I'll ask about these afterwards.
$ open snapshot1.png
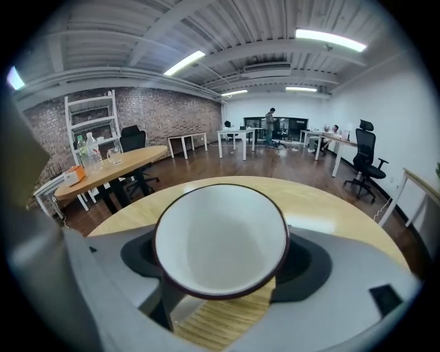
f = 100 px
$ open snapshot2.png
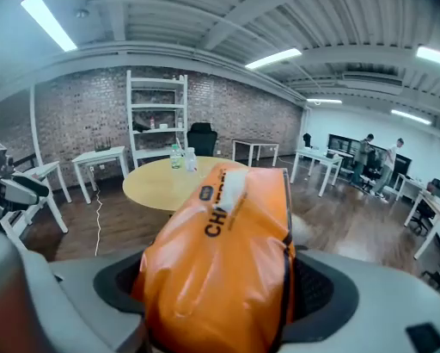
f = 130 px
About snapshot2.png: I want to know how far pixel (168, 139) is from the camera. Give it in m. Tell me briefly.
2.76 m from the camera.
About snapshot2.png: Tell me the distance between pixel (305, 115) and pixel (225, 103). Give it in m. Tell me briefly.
Approximately 4.21 m.
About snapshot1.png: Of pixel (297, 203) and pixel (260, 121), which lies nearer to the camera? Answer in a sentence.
I'd say pixel (297, 203).
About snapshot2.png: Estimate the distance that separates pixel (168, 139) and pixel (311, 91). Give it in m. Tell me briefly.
About 5.59 m, straight-line.
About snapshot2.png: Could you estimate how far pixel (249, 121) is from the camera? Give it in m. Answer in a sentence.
I'd say 3.78 m.
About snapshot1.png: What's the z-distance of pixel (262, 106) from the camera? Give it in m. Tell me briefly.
4.43 m or so.
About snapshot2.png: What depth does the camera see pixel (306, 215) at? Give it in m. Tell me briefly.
Estimated at 1.64 m.
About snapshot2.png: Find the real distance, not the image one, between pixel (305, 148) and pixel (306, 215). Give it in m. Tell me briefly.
Roughly 1.65 m in a straight line.
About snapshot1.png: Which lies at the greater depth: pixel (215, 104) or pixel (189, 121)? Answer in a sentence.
Pixel (215, 104) is deeper.
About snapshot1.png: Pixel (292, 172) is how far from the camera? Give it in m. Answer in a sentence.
Its depth is about 1.81 m.
